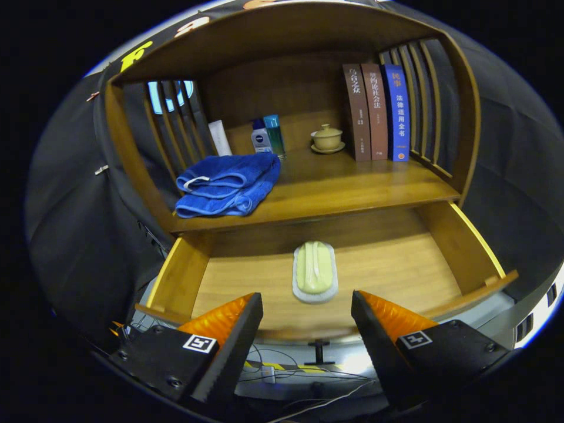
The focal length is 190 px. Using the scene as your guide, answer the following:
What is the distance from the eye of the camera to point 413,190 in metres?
0.26

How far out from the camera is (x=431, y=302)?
0.673 feet

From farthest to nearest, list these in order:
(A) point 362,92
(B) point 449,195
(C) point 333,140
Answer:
1. (C) point 333,140
2. (A) point 362,92
3. (B) point 449,195

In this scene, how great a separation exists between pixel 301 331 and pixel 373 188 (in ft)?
0.97

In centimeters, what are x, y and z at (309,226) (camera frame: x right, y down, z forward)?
(6.2, 3.8, 42.3)

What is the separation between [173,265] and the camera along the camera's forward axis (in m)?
0.29

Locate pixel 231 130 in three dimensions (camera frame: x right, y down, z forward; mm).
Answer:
(-161, -286, 530)

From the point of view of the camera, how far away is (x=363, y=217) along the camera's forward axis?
1.325ft

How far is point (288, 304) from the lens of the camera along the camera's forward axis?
0.29 meters

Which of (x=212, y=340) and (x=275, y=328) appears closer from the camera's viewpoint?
(x=212, y=340)

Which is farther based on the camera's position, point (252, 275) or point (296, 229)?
point (296, 229)

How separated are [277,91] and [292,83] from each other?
2.05 inches

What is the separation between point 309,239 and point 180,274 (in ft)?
0.89

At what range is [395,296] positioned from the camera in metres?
0.24

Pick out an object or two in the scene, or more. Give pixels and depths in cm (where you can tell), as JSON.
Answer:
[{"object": "white tube", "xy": [220, 137], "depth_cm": 47.1}, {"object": "folded blue towel", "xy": [228, 183], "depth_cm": 33.0}, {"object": "countertop", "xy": [348, 188], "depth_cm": 31.5}, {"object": "wooden cabinet", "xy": [472, 135]}, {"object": "saucer", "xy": [335, 150], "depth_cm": 45.3}]

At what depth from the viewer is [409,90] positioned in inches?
9.92

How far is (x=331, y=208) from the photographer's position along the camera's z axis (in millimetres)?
279

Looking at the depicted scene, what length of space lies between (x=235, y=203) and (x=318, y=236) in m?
0.19
